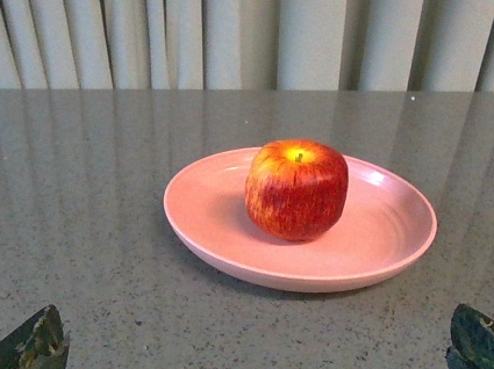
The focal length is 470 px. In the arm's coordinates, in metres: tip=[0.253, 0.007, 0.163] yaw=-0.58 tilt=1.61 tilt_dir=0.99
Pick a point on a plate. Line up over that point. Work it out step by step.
Plate: at (382, 244)
Going straight down, the gripper lands: below the image
Error right in the image ≈ 0.121 m
Error up in the image ≈ 0.201 m
Image right, in the arm's axes = (cos(yaw), sin(yaw)) = (cos(-0.58), sin(-0.58)) = (0.836, -0.548)
Image up, in the arm's axes = (-sin(yaw), cos(yaw)) = (0.548, 0.836)
Move = error right × image right + error up × image up = 0.121 × (0.836, -0.548) + 0.201 × (0.548, 0.836) = (0.211, 0.102) m
New position = tip + move = (0.253, 0.007) + (0.211, 0.102) = (0.464, 0.109) m
Length of the move = √(0.211² + 0.102²) = 0.234 m
Lined up already (within 0.02 m)? 0.234 ≥ 0.02, so no
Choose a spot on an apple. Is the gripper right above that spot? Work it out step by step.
Apple: at (295, 189)
Going straight down, the gripper lands: below the image
Error right in the image ≈ 0.050 m
Error up in the image ≈ 0.188 m
Image right, in the arm's axes = (cos(yaw), sin(yaw)) = (cos(-0.58), sin(-0.58)) = (0.836, -0.548)
Image up, in the arm's axes = (-sin(yaw), cos(yaw)) = (0.548, 0.836)
Move = error right × image right + error up × image up = 0.050 × (0.836, -0.548) + 0.188 × (0.548, 0.836) = (0.145, 0.130) m
New position = tip + move = (0.253, 0.007) + (0.145, 0.130) = (0.398, 0.137) m
Length of the move = √(0.145² + 0.130²) = 0.195 m
Lined up (within 0.02 m)? 0.195 ≥ 0.02, so no
